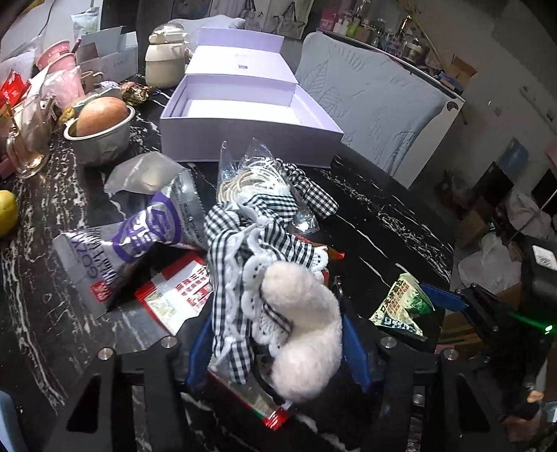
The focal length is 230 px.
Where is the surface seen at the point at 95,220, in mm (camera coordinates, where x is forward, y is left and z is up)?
(168, 178, 8)

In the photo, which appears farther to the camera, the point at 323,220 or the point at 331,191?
the point at 331,191

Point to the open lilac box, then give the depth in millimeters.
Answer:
[251, 126], 231 millimeters

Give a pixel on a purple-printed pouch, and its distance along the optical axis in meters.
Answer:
[129,247], 0.122 meters

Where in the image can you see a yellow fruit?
(0,214)

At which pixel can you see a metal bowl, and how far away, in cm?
[100, 137], 17.4 cm

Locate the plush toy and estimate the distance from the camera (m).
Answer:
[299, 332], 0.081 m

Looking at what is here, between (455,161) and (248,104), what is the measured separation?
243.2cm

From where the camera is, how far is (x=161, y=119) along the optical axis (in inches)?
7.73

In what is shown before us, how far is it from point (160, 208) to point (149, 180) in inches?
1.41

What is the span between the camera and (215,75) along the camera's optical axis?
343 millimetres

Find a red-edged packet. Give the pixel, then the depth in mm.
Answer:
[183, 297], 142 mm

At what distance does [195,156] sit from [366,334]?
245mm

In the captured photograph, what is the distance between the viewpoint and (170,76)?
38.3 cm

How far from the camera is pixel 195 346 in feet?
0.235

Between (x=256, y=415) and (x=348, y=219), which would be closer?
(x=256, y=415)

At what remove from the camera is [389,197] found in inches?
11.91

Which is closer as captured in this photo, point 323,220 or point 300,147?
point 323,220

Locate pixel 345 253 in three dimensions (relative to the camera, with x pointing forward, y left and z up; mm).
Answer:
(213, -65, -26)

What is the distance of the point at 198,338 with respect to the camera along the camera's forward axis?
7.6 cm

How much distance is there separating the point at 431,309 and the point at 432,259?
0.317 feet

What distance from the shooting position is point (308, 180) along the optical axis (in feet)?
0.741

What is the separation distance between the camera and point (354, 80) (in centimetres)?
52.3
